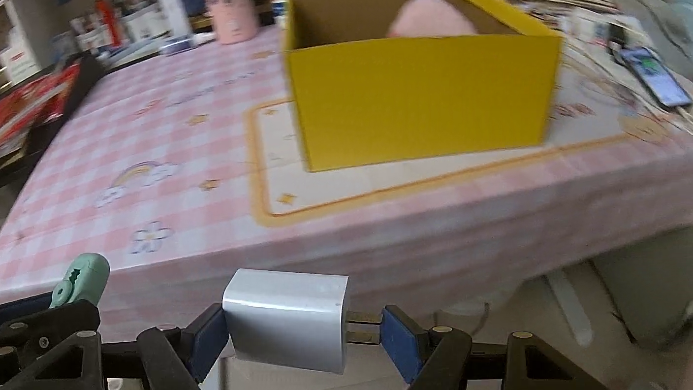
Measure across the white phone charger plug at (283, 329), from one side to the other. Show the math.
Real size ≈ 3.7 cm
Edge pixels: (281, 366), (287, 272)
Size in the image = √((287 − 281)² + (366 − 272)²) = 94 px
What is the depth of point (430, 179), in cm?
31.0
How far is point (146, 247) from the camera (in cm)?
31.1
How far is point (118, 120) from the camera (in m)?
0.515
